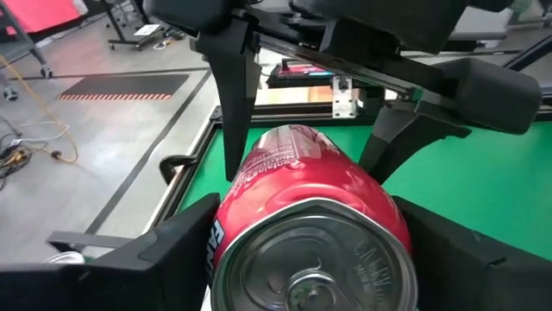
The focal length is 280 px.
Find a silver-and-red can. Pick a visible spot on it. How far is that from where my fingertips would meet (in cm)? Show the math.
Where the fingertips would meet: pixel (304, 207), depth ≈ 11.0 cm
Silver-and-red can: pixel (309, 245), depth ≈ 7.6 cm
Forward = object depth − fingertip depth = 7.6 − 11.0 = -3.4 cm
Right of the fingertips ≈ -0.2 cm
Down from the fingertips ≈ 0.5 cm
Total distance = √(forward² + right² + down²) = √((-3.4)² + (-0.2)² + 0.5²) = 3.4 cm
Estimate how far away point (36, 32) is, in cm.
408.5
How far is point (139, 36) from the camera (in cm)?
359.8
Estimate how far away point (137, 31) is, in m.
3.720
